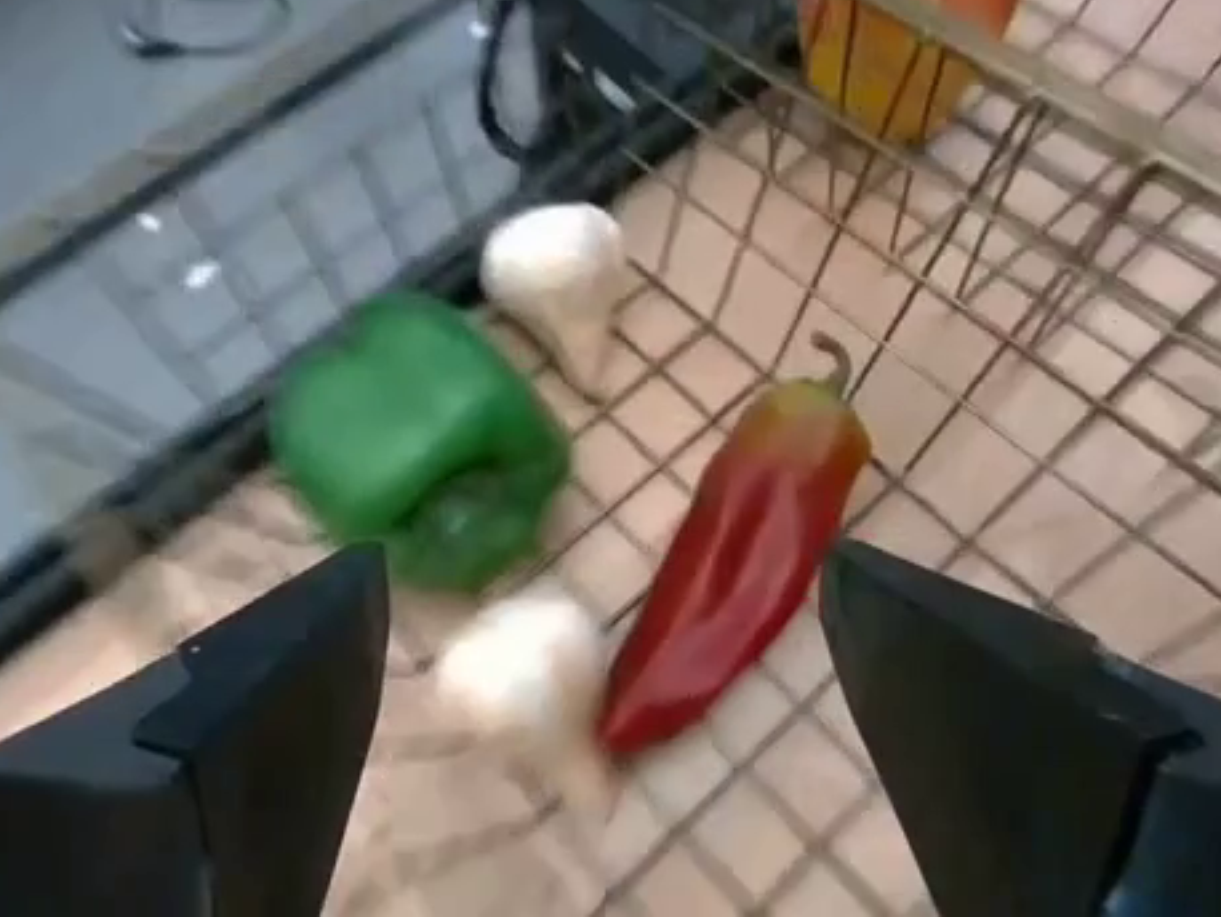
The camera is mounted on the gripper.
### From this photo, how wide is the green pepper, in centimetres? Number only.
8.4

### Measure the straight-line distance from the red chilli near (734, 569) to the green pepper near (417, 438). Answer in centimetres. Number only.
9.5

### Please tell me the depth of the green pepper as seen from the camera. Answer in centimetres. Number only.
22.5

